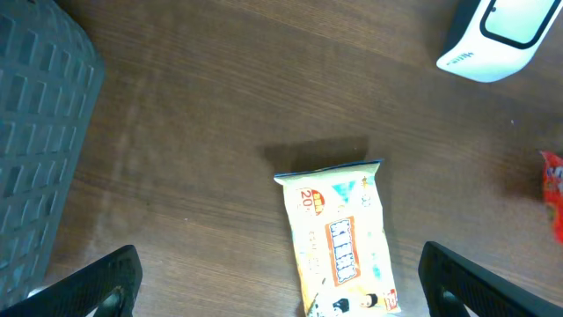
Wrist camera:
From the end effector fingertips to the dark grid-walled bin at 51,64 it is 26.8 centimeters.
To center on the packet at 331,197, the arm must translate right.
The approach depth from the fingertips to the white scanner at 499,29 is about 29.3 centimeters.
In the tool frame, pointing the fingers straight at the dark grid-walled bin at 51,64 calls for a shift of 19.5 centimeters to the left and 3.9 centimeters up.
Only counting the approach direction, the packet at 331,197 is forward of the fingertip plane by 22.1 centimeters.
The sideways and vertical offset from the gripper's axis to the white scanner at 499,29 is 25.4 centimeters to the right and 6.3 centimeters up.
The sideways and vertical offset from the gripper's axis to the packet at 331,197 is 6.0 centimeters to the right and 12.2 centimeters down.
